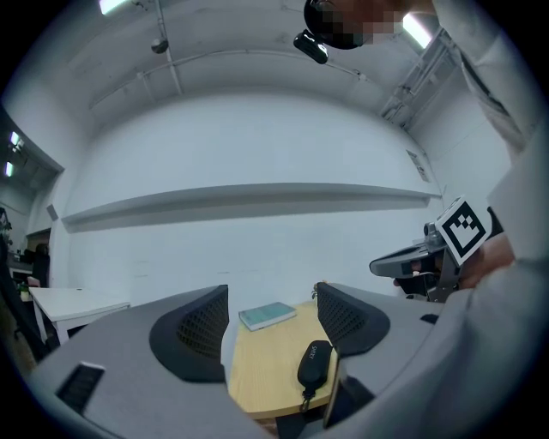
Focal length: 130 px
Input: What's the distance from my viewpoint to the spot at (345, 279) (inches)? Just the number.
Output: 31.9
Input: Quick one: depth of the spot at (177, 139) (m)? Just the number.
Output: 0.805
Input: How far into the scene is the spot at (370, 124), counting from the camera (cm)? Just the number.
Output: 127.9
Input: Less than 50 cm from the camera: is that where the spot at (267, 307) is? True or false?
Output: False.
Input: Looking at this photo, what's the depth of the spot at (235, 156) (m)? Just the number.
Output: 0.804
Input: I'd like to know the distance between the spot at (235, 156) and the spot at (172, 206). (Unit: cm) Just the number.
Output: 58.4
